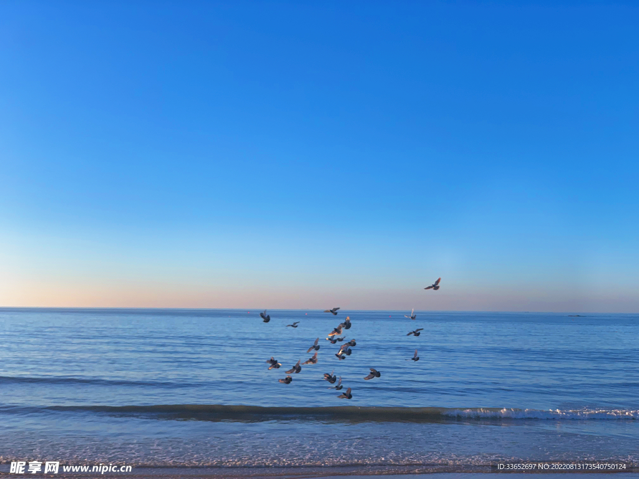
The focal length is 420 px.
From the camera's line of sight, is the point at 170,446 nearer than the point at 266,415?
Yes

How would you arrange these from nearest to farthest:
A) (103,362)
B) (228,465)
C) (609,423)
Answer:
(228,465) → (609,423) → (103,362)

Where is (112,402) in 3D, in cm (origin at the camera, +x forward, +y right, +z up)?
(2103, -1049, -825)

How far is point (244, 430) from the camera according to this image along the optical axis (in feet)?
54.3

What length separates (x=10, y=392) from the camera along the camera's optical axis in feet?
74.5

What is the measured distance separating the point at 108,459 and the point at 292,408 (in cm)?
902

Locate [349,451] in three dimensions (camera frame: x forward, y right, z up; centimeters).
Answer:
(1393, 99, -709)

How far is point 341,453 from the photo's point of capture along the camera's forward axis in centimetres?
1371

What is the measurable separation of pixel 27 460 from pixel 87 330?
68661 mm

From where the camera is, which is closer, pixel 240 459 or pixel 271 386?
pixel 240 459

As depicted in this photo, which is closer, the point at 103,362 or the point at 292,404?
the point at 292,404

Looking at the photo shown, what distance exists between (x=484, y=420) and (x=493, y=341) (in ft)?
149

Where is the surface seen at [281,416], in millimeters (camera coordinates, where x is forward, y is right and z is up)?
(18875, -1741, -8054)

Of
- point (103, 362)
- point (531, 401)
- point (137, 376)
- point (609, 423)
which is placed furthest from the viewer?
point (103, 362)

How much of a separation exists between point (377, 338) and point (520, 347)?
818 inches

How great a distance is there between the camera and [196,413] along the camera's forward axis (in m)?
19.3

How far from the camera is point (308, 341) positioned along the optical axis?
184ft

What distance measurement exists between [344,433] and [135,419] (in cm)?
928

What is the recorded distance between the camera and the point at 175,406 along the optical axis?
20188 mm

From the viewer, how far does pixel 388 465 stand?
41.3 feet

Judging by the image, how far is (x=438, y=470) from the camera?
39.8 ft

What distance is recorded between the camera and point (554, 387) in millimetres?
25922

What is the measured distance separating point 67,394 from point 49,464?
11.8m
